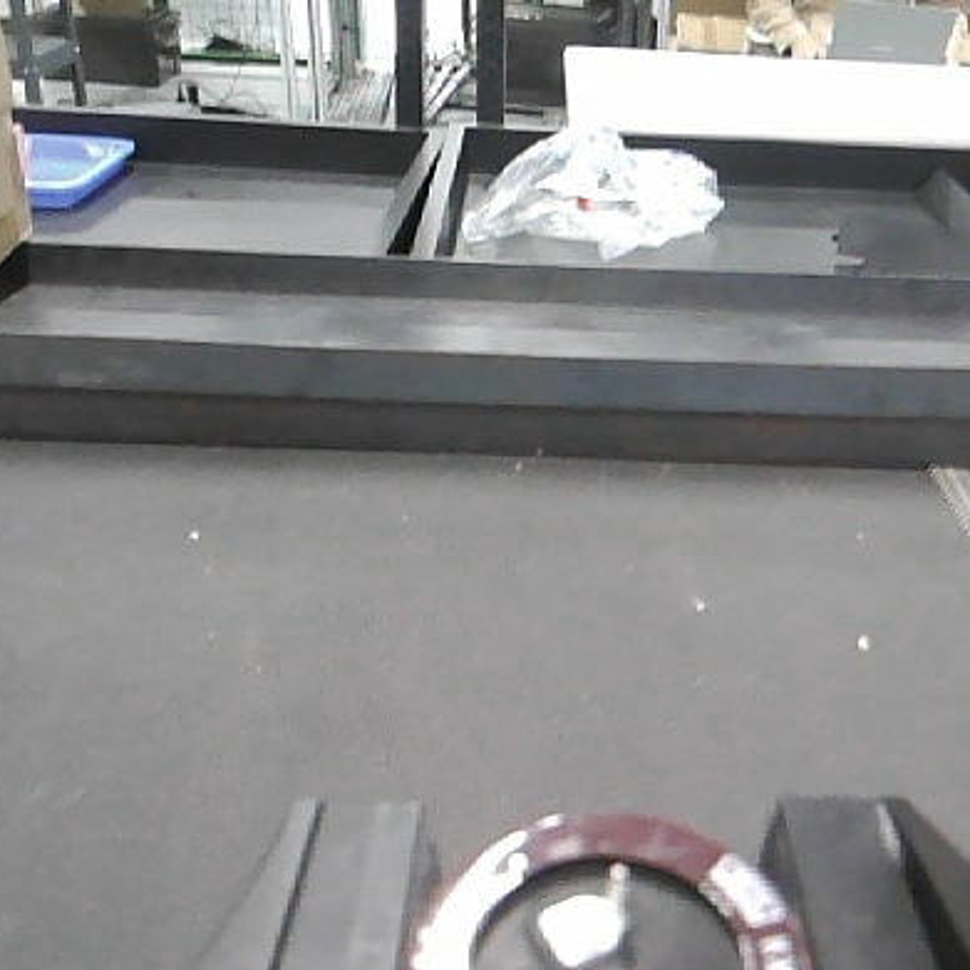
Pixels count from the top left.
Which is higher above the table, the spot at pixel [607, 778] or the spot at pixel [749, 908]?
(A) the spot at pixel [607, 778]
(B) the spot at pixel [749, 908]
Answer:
B
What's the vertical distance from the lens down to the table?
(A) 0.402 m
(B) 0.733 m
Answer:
A
